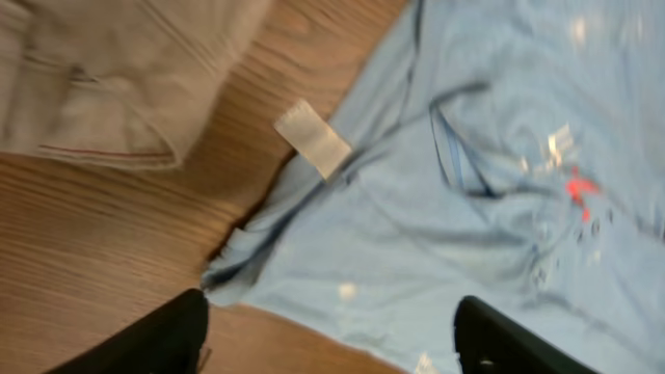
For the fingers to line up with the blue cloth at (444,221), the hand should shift 8.7cm right.
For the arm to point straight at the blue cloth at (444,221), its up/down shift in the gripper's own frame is 6.7cm down.
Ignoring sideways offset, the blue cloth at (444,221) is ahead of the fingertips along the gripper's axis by 15.3cm.
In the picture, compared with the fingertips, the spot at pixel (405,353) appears lower.
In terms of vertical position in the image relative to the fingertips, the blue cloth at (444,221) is further up.
